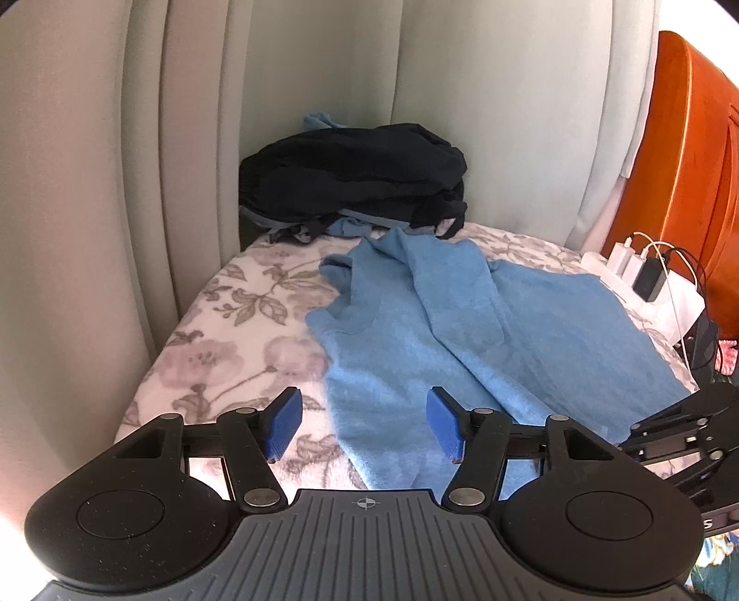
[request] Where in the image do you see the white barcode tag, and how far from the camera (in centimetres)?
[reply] I don't see the white barcode tag anywhere in the frame.
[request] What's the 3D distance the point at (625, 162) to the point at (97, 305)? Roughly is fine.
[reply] Looks like 77 cm.
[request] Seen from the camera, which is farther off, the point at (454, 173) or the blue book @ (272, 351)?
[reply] I can't see the blue book here.
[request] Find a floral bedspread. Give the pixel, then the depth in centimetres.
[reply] (240, 296), 34 cm
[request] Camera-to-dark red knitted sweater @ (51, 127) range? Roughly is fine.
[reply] The camera can't see the dark red knitted sweater from here.
